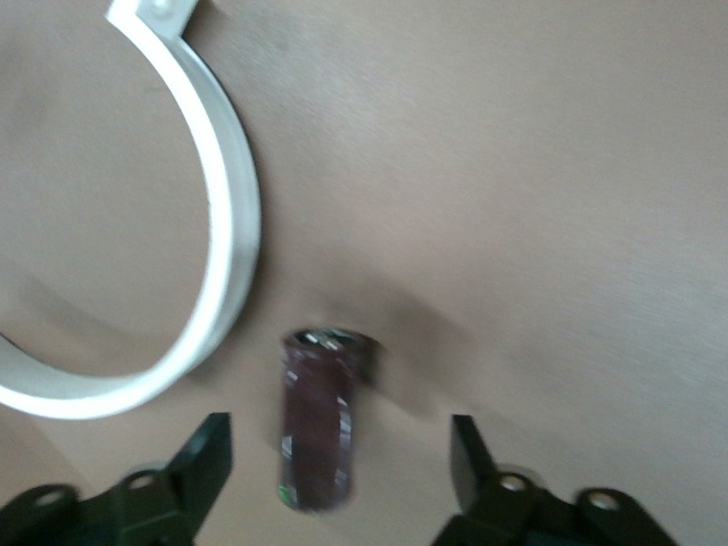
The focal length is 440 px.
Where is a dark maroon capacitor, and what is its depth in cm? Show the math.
Position in the image: (319, 421)
Endpoints: (322, 510), (333, 328)
Apparent size = √((333 − 322)² + (510 − 328)²) = 182 px
Actual size ≈ 6.6 cm
Distance from the camera = focal length × actual size / apparent size = 440 × 6.6 / 182 = 16.0 cm
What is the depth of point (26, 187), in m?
0.18
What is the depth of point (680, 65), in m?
0.14
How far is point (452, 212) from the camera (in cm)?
15.8
